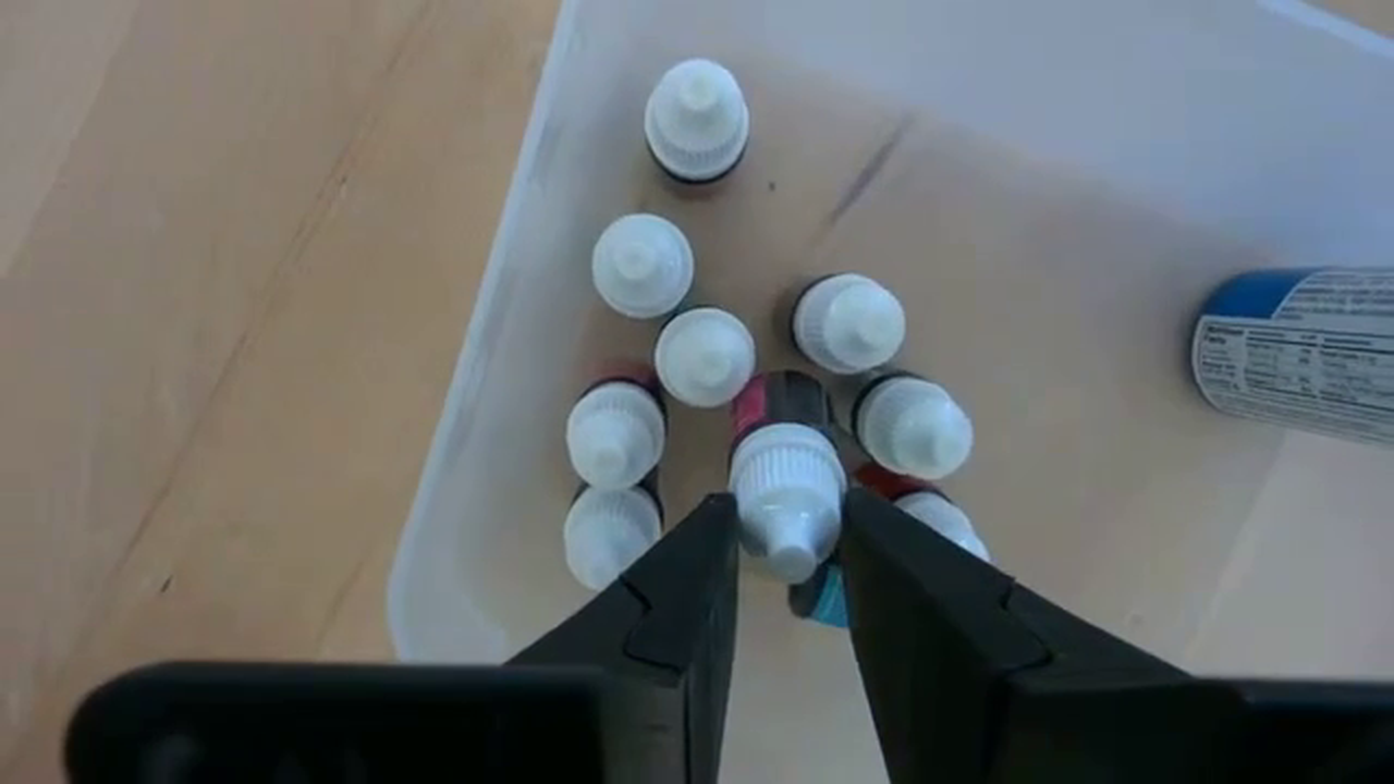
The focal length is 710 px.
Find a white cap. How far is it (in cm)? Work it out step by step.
Location: (704, 351)
Edges: (669, 392), (740, 321)
Apparent span = √((740 − 669)² + (392 − 321)²) = 100 px
Actual span ≈ 1.7 cm
Distance = focal length × actual span / apparent span = 710 × 1.7 / 100 = 12.1 cm
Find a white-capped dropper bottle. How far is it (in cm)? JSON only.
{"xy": [911, 427], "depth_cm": 12.6}
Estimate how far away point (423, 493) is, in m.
0.157
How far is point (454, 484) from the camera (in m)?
0.157
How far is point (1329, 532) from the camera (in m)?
0.172
